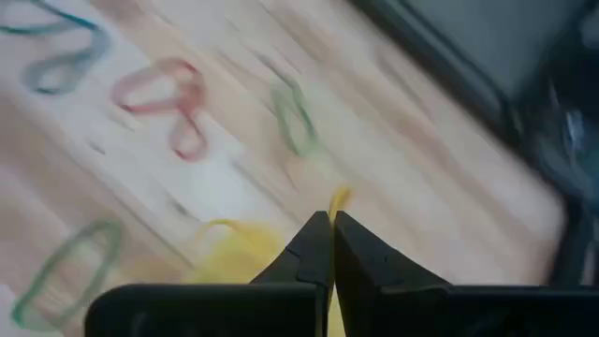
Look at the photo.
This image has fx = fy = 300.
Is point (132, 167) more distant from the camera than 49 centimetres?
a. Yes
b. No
b
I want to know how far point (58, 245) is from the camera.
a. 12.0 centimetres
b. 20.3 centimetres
b
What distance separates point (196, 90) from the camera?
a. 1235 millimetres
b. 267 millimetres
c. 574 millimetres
b
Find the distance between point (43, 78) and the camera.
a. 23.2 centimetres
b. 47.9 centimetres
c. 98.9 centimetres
a
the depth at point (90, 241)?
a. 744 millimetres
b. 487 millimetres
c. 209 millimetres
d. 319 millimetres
c
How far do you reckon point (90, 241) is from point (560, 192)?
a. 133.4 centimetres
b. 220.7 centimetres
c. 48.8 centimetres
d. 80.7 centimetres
c
